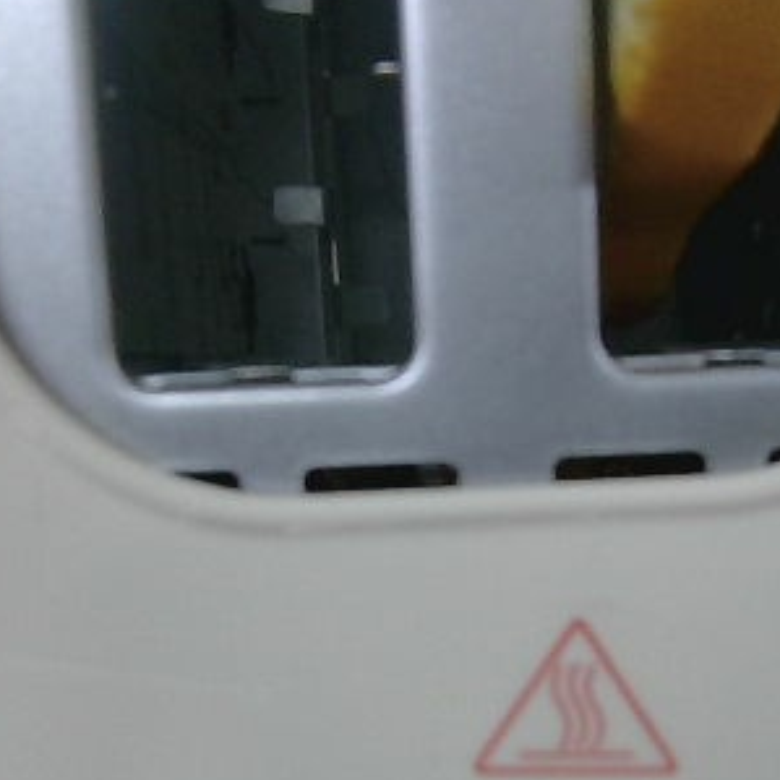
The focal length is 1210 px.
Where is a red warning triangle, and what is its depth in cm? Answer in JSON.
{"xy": [575, 718], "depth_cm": 10.6}
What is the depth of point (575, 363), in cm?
10.7
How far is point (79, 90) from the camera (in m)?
0.100
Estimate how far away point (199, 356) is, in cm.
12.4
